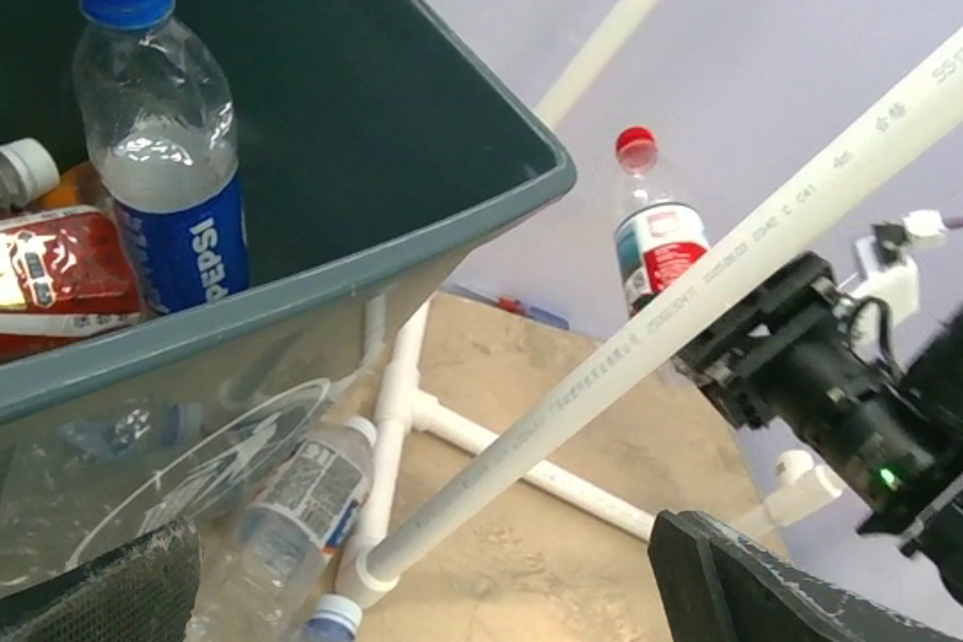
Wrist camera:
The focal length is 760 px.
A hand reaching in from which edge of the photo is more likely to knock the bottle at column 148, row 77, right or left?
Answer:
Left.
Which side edge, right or left, would the bottle at column 148, row 77 leave the frame through if it took the shortest horizontal path out?
Answer:
Left.
